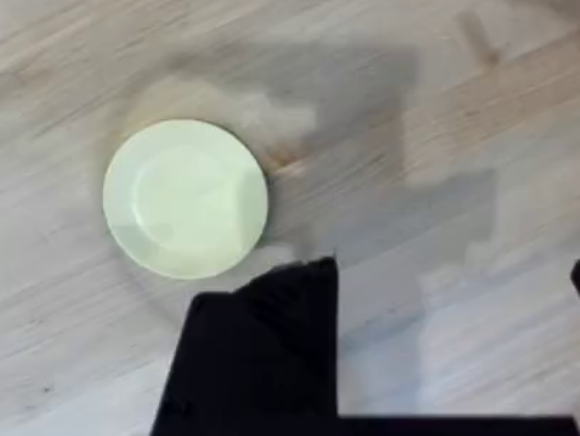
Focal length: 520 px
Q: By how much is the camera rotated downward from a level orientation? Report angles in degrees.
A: 80 degrees
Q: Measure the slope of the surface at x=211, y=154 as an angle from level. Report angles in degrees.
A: 5 degrees
